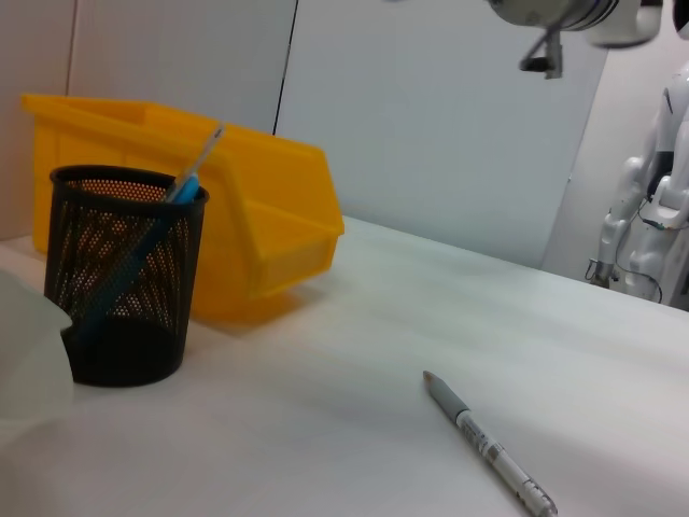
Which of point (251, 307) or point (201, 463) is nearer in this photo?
point (201, 463)

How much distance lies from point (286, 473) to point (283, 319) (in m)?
0.192

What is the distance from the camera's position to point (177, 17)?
0.661 metres

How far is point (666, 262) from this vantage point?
1834 mm

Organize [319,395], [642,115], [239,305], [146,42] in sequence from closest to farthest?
[319,395]
[239,305]
[146,42]
[642,115]

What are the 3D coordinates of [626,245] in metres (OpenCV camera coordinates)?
(0.947, -0.053, 2.168)

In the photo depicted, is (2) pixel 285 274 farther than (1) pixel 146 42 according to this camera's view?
No

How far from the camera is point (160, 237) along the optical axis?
34.2 centimetres

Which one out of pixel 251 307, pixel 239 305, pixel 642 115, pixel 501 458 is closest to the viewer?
pixel 501 458

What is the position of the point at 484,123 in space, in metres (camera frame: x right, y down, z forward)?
(0.191, -0.178, 0.850)

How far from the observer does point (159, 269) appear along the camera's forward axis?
1.149 ft

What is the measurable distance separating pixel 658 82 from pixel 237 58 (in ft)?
6.342

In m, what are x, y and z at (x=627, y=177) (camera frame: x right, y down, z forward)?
(0.941, -0.273, 2.148)

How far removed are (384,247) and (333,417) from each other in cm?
41.8

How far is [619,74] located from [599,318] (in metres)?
1.920

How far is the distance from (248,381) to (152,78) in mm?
386

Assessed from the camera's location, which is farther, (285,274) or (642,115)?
(642,115)

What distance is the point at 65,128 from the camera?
47.4 centimetres

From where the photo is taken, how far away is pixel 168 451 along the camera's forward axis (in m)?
0.311

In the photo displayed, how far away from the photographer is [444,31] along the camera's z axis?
33.08 inches

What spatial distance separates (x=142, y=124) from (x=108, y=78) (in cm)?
5.1

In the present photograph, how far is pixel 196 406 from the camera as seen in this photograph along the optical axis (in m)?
0.355

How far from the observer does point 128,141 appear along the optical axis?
45.2 cm
